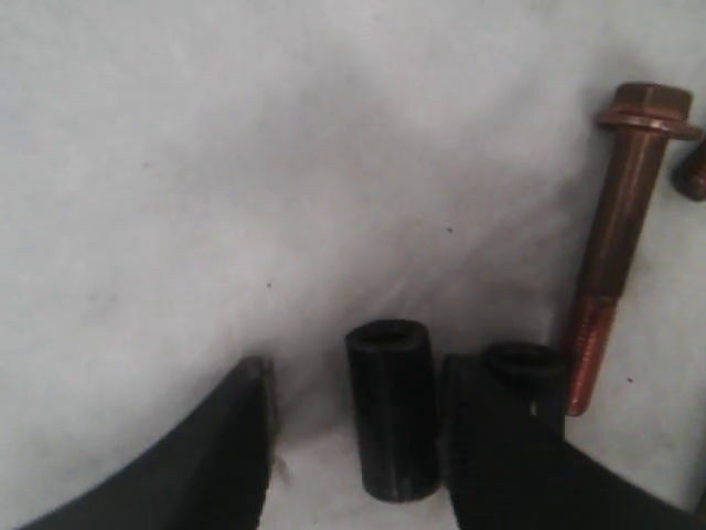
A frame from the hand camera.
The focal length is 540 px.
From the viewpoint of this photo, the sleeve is 4 in away.
